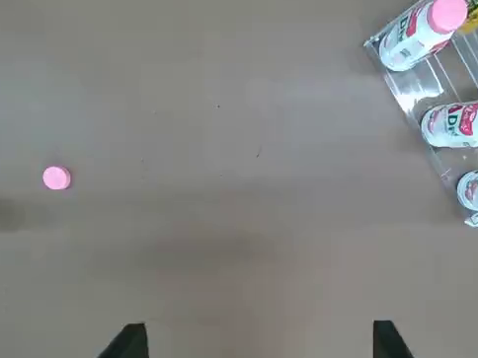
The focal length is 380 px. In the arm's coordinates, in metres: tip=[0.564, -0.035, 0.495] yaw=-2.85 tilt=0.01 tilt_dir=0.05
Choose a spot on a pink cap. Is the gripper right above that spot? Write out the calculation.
Pink cap: pixel (448, 9)
Spot straight below the gripper: (283, 190)
Offset right in the image ~ 0.186 m
Offset up in the image ~ 0.220 m
Image right, in the arm's axes = (cos(yaw), sin(yaw)) = (cos(-2.85), sin(-2.85)) = (-0.958, -0.287)
Image up, in the arm's axes = (-sin(yaw), cos(yaw)) = (0.287, -0.958)
Move = offset right * image right + offset up * image up = 0.186 * (-0.958, -0.287) + 0.220 * (0.287, -0.958) = (-0.115, -0.264) m
Goal = tip + move = (0.564, -0.035) + (-0.115, -0.264) = (0.449, -0.299) m
Length of the move = sqrt((-0.115)**2 + (-0.264)**2) = 0.288 m
Lined up (within 0.02 m)? 0.288 >= 0.02, so no
